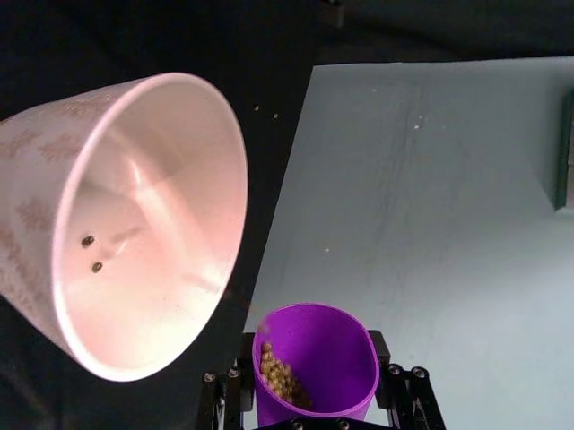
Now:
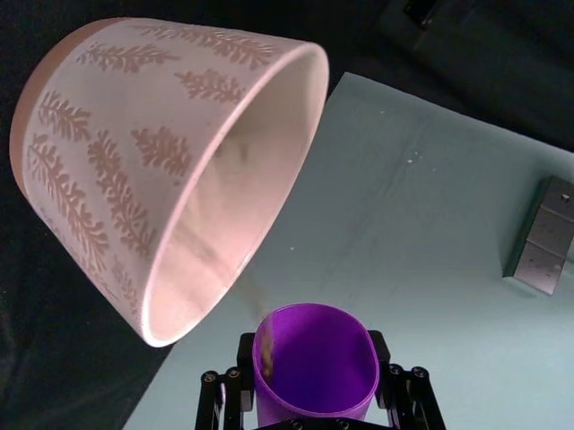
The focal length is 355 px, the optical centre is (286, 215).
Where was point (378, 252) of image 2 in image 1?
[413, 226]
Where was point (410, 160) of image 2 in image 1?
[416, 126]
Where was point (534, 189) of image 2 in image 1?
[560, 109]
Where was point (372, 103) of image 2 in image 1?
[361, 84]
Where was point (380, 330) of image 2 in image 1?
[441, 303]
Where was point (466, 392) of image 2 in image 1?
[556, 344]
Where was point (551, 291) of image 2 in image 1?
out of view
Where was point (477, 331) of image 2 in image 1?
[546, 275]
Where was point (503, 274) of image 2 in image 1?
[555, 207]
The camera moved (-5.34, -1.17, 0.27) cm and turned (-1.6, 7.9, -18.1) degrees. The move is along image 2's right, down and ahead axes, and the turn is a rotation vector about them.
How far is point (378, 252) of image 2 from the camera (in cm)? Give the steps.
In image 1: (413, 226)
Lens distortion: small
Corrected for the turn = (413, 226) rotated by (1.6, -7.9, 18.1) degrees = (353, 246)
Disparity in x = 353 - 378 = -25 px
Pixels from centre = 353 - 286 = 67 px
Depth = (focal length * move right - pixels from centre * move ahead) / disparity = (355 * (-5.34) - 67 * 0.27) / (-25) = (-1895.7 - 18.09) / (-25) = -1913.79 / (-25) = 76.6 cm
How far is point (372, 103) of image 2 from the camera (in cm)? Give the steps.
In image 1: (361, 84)
Lens distortion: small
Corrected for the turn = (361, 84) rotated by (1.6, -7.9, 18.1) degrees = (350, 98)
Disparity in x = 350 - 372 = -22 px
Pixels from centre = 350 - 286 = 64 px
Depth = (focal length * move right - pixels from centre * move ahead) / disparity = (355 * (-5.34) - 64 * 0.27) / (-22) = (-1895.7 - 17.28) / (-22) = -1912.98 / (-22) = 87.0 cm
